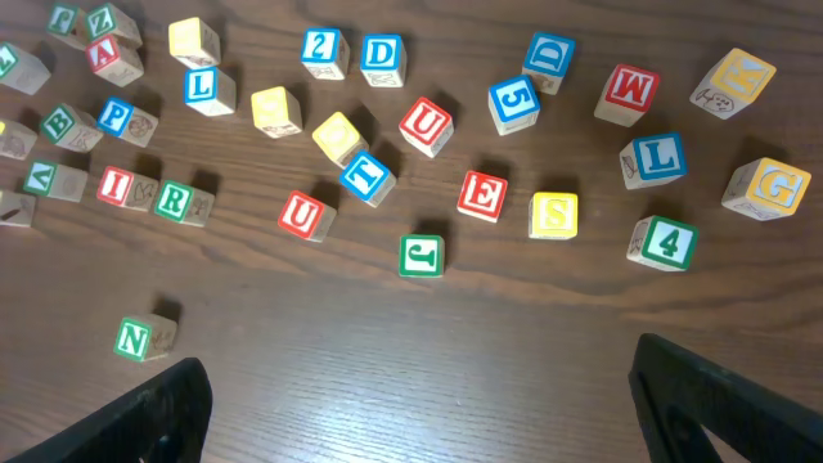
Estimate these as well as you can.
Is the green-faced cube seen at (421, 246) less than 3 inches in width? yes
Is the yellow cube seen at (553, 206) skinnier than 2 inches? yes
Toward which side of the frame must the yellow cube seen at (553, 206) be moved to get to the green-faced cube seen at (421, 246)? Say left or right. left
